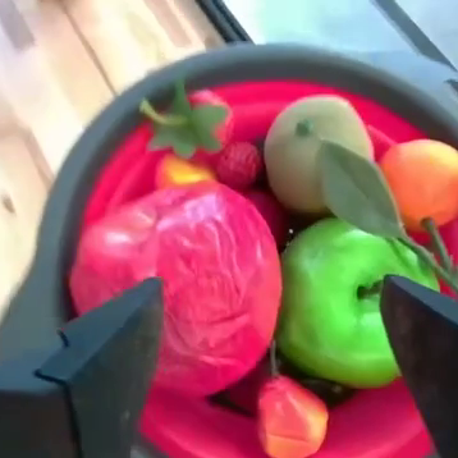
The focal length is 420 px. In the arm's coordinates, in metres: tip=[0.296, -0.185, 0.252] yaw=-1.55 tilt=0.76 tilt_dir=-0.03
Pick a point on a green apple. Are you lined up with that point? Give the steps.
Green apple: pixel (338, 257)
Where the gripper would land if it went straight down: (270, 322)
Gap right in the picture ~ 0.031 m
Gap up in the picture ~ 0.029 m
Picture right, in the arm's axes = (cos(yaw), sin(yaw)) = (cos(-1.55), sin(-1.55)) = (0.021, -1.000)
Picture up, in the arm's axes = (-sin(yaw), cos(yaw)) = (1.000, 0.021)
Move = gap right * picture right + gap up * picture up = 0.031 * (0.021, -1.000) + 0.029 * (1.000, 0.021) = (0.030, -0.030) m
New position = tip + move = (0.296, -0.185) + (0.030, -0.030) = (0.326, -0.215) m
Length of the move = sqrt(0.030**2 + (-0.030)**2) = 0.042 m
Lined up (within 0.02 m)? 0.042 >= 0.02, so no
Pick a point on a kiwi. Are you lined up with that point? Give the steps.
Kiwi: pixel (320, 117)
Where the gripper would land if it went straight down: (270, 322)
Gap right in the picture ~ 0.022 m
Gap up in the picture ~ 0.083 m
Picture right, in the arm's axes = (cos(yaw), sin(yaw)) = (cos(-1.55), sin(-1.55)) = (0.021, -1.000)
Picture up, in the arm's axes = (-sin(yaw), cos(yaw)) = (1.000, 0.021)
Move = gap right * picture right + gap up * picture up = 0.022 * (0.021, -1.000) + 0.083 * (1.000, 0.021) = (0.083, -0.020) m
New position = tip + move = (0.296, -0.185) + (0.083, -0.020) = (0.379, -0.205) m
Length of the move = sqrt(0.083**2 + (-0.020)**2) = 0.085 m
Lined up (within 0.02 m)? 0.085 >= 0.02, so no
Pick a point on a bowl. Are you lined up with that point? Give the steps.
Bowl: pixel (415, 101)
Where the gripper would land if it went straight down: (270, 322)
Gap right in the picture ~ 0.072 m
Gap up in the picture ~ 0.106 m
Picture right, in the arm's axes = (cos(yaw), sin(yaw)) = (cos(-1.55), sin(-1.55)) = (0.021, -1.000)
Picture up, in the arm's axes = (-sin(yaw), cos(yaw)) = (1.000, 0.021)
Move = gap right * picture right + gap up * picture up = 0.072 * (0.021, -1.000) + 0.106 * (1.000, 0.021) = (0.108, -0.070) m
New position = tip + move = (0.296, -0.185) + (0.108, -0.070) = (0.404, -0.255) m
Length of the move = sqrt(0.108**2 + (-0.070)**2) = 0.129 m
Lined up (within 0.02 m)? 0.129 >= 0.02, so no
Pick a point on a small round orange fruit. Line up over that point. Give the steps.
Small round orange fruit: pixel (426, 168)
Where the gripper would land if it went straight down: (270, 322)
Gap right in the picture ~ 0.069 m
Gap up in the picture ~ 0.067 m
Picture right, in the arm's axes = (cos(yaw), sin(yaw)) = (cos(-1.55), sin(-1.55)) = (0.021, -1.000)
Picture up, in the arm's axes = (-sin(yaw), cos(yaw)) = (1.000, 0.021)
Move = gap right * picture right + gap up * picture up = 0.069 * (0.021, -1.000) + 0.067 * (1.000, 0.021) = (0.068, -0.068) m
New position = tip + move = (0.296, -0.185) + (0.068, -0.068) = (0.364, -0.253) m
Length of the move = sqrt(0.068**2 + (-0.068)**2) = 0.096 m
Already lined up (within 0.02 m)? 0.096 >= 0.02, so no
